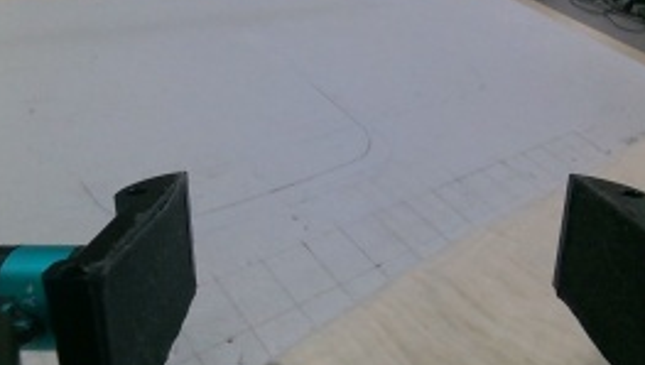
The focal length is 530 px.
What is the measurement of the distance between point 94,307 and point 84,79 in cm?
24.2

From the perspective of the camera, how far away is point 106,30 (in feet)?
1.065

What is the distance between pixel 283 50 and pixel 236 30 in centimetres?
3.7

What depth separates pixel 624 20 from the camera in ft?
9.618

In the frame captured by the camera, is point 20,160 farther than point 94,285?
Yes

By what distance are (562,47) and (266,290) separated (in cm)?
39.1

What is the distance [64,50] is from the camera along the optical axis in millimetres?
297

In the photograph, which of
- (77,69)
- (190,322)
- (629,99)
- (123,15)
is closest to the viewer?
(190,322)

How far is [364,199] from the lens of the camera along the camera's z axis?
244 millimetres

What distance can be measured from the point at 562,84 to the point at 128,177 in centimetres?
32.2

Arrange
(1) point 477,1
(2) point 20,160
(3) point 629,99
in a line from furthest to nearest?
1. (1) point 477,1
2. (3) point 629,99
3. (2) point 20,160

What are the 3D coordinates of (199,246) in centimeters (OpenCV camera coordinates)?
(-4.7, 2.4, 20.3)

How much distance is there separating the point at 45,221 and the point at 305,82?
172mm

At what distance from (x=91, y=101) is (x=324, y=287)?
153 millimetres

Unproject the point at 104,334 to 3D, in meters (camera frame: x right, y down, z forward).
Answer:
(-0.027, 0.019, 0.067)

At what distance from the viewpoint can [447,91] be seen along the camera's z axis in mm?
350

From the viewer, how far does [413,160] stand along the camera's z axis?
0.910 feet

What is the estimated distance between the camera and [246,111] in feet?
0.929

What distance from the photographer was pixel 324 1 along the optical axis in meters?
0.435

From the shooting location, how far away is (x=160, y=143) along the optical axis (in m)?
0.248

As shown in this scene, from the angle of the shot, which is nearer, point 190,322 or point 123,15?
point 190,322

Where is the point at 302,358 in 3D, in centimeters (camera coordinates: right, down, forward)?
(-0.6, 5.1, 15.3)

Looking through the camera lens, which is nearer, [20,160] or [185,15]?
[20,160]
